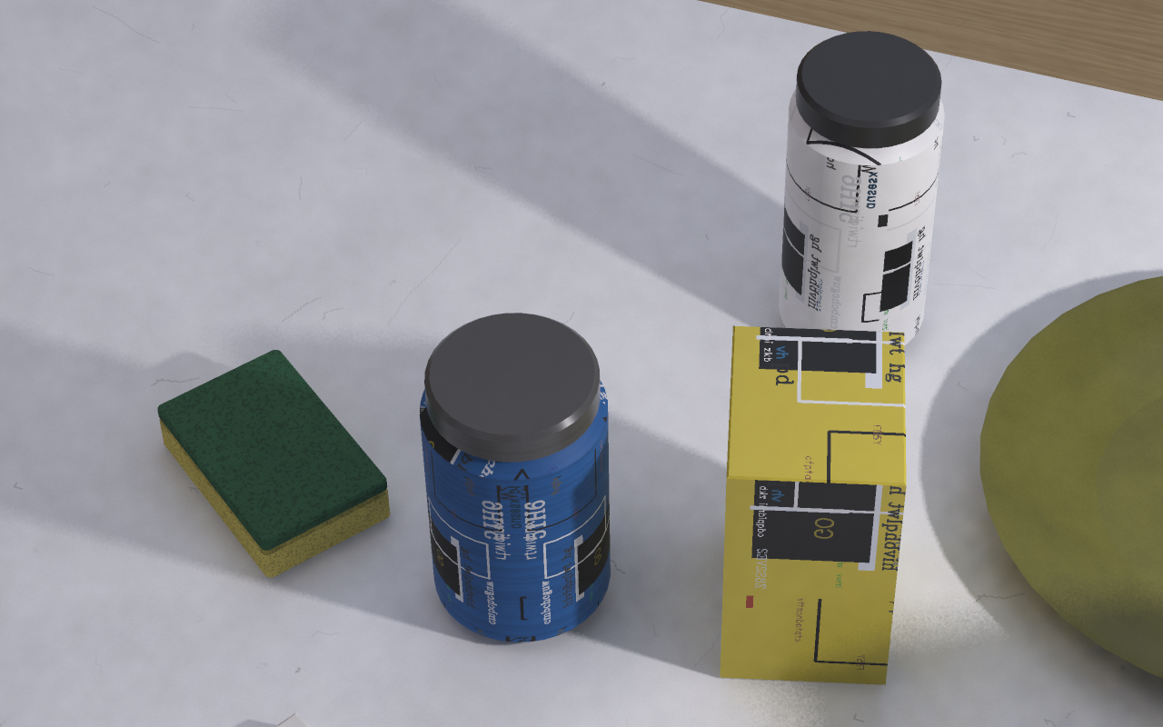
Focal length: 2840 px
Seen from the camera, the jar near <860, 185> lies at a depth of 1154 mm.
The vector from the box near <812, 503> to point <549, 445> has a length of 100 mm.
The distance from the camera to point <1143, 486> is 1183 mm.
